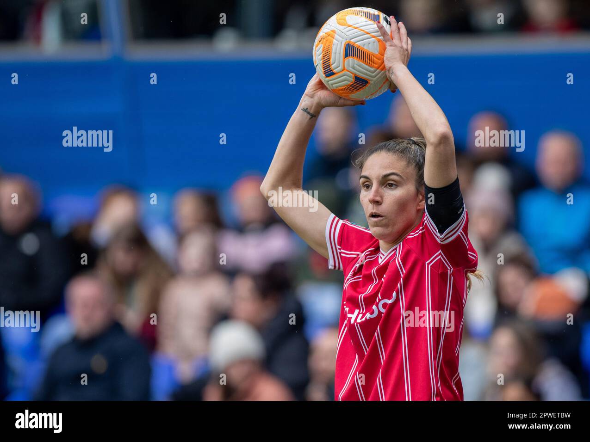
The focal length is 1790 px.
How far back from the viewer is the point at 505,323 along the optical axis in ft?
37.9

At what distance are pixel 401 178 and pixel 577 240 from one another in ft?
20.1

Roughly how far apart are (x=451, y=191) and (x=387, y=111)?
8763 millimetres

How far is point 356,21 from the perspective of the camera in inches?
286

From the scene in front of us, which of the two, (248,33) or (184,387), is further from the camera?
(248,33)

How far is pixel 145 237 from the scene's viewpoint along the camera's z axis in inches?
544

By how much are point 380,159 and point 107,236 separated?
751 centimetres

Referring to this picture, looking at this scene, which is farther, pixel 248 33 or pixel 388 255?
pixel 248 33

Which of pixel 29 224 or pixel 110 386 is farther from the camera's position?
pixel 29 224

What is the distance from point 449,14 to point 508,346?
4394 millimetres

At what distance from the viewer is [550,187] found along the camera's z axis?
1266cm

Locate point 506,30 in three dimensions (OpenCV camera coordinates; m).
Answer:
(1.74, -1.56, 14.68)

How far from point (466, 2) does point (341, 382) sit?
27.9 feet

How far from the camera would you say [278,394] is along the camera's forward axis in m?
11.1

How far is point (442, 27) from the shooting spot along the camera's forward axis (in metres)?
14.8

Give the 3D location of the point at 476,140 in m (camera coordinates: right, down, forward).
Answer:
(1.34, -0.59, 13.13)

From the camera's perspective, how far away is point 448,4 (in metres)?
14.7

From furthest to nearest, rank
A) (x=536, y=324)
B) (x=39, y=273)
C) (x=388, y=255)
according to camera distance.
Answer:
(x=39, y=273), (x=536, y=324), (x=388, y=255)

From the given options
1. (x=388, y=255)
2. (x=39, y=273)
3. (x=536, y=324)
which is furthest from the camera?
(x=39, y=273)

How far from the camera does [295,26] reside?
603 inches

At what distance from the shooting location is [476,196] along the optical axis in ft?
41.1

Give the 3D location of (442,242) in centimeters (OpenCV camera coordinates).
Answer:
(51, 8, 621)
